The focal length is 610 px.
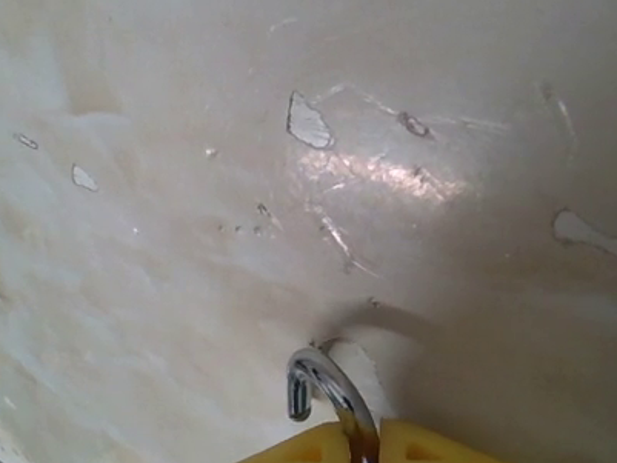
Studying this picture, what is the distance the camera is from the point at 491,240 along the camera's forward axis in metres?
0.07

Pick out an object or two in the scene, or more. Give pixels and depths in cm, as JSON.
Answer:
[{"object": "padlock", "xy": [331, 377], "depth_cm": 9.1}]

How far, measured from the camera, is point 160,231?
11.1 centimetres

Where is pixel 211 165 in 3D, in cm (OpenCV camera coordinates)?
(-1.5, -1.0, 9.7)

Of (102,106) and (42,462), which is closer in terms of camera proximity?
(102,106)

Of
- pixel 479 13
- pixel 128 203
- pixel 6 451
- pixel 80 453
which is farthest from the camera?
pixel 6 451

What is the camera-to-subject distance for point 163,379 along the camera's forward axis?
0.13 meters

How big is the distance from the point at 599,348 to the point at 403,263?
2.7cm

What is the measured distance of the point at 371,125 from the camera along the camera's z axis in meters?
0.08

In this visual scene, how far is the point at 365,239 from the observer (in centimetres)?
8.6

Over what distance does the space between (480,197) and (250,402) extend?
66 millimetres

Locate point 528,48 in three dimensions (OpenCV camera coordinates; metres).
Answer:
(0.024, -0.020, 0.063)

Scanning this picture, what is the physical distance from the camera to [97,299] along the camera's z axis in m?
0.13

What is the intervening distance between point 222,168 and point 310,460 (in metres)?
0.04

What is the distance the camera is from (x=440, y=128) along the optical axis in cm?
7.2

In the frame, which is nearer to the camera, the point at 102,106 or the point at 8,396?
the point at 102,106

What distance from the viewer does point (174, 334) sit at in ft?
0.40

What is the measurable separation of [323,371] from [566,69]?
0.06 metres
